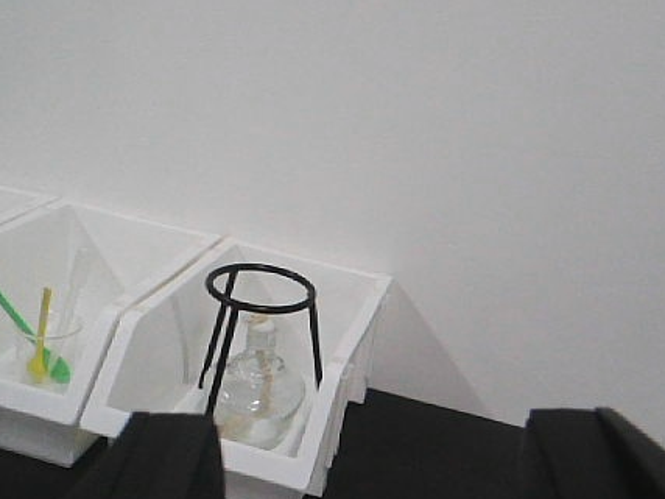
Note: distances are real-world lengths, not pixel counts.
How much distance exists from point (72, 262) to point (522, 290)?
0.409 metres

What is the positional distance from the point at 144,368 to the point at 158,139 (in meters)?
0.228

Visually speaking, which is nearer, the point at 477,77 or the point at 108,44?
the point at 477,77

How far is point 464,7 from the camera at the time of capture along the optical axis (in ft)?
1.968

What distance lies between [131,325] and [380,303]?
0.208 m

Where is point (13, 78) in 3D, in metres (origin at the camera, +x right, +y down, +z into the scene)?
(-0.284, -0.152, 0.708)

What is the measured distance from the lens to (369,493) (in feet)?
1.869

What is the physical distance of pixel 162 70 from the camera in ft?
2.209

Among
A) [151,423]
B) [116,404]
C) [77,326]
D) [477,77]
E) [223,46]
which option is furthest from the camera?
[77,326]

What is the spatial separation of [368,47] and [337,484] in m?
0.344

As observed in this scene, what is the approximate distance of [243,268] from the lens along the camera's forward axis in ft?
1.990

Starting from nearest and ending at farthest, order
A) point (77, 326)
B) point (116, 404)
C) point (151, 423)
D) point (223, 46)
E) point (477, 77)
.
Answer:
point (151, 423) < point (116, 404) < point (477, 77) < point (223, 46) < point (77, 326)

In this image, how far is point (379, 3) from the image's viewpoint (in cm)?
61.4

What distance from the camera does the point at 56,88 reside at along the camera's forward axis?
701mm

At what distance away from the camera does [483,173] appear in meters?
0.633

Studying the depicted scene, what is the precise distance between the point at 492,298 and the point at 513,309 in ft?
0.065

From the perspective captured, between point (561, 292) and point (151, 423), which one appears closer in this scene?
point (151, 423)

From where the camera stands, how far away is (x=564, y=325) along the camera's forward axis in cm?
65.4

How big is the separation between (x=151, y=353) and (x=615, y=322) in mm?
380

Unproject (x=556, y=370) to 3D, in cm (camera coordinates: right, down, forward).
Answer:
(19.8, 10.7, 66.8)

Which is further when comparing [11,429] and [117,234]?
[117,234]

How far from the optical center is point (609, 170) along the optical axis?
23.98 inches

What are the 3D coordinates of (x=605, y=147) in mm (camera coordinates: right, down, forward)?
(217, -81, 605)
